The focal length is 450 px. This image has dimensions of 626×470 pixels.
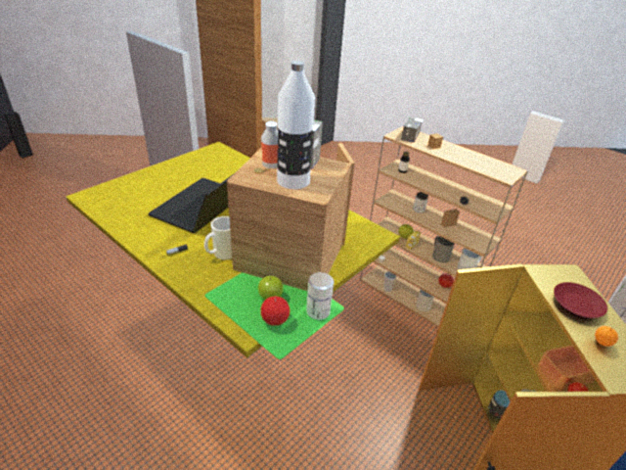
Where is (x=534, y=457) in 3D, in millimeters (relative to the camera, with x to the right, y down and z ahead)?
(739, 742, 1492)

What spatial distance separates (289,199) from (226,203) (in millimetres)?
507

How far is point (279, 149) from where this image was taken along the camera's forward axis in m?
1.133

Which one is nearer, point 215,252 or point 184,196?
point 215,252

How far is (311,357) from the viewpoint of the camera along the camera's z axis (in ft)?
7.413

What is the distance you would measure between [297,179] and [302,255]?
8.50 inches

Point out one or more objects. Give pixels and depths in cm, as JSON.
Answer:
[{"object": "bottle", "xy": [294, 129], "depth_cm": 107.7}, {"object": "laptop", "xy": [190, 204], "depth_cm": 163.0}, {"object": "mug", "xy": [220, 238], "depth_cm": 136.5}, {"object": "can", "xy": [319, 296], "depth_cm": 117.1}]

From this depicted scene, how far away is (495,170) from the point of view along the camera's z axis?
194.3cm

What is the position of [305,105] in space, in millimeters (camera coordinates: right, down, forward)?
(-17, -304, 1048)

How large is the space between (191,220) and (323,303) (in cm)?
62.0

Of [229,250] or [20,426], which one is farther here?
[20,426]

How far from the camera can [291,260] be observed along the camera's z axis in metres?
1.270

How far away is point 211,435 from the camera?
75.11 inches

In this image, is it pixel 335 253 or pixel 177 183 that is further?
pixel 177 183

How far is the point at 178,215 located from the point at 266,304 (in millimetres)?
581

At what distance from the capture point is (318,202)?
113.3 cm

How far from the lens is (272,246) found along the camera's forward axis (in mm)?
1263

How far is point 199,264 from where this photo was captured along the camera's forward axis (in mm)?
1387
